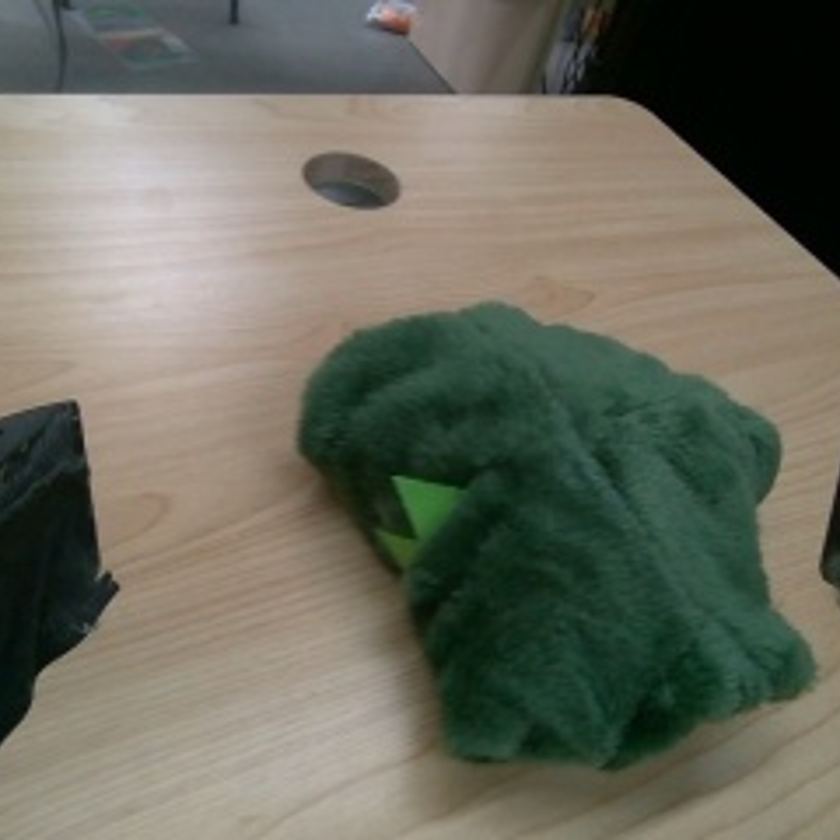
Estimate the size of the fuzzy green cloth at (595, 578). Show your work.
Physical size ≈ 13.5 cm
Endpoints: (483, 307), (665, 747)
Apparent size = √((665 − 483)² + (747 − 307)²) = 476 px
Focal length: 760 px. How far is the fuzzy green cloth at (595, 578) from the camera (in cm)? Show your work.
Depth = focal length × physical size / apparent size = 760 × 13.5 / 476 = 21.6 cm
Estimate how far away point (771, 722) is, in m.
0.228
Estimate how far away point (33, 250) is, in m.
0.295
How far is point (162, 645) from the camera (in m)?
0.204
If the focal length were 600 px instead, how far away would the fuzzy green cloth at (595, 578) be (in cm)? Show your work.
Depth = focal length × physical size / apparent size = 600 × 13.5 / 476 = 17.0 cm
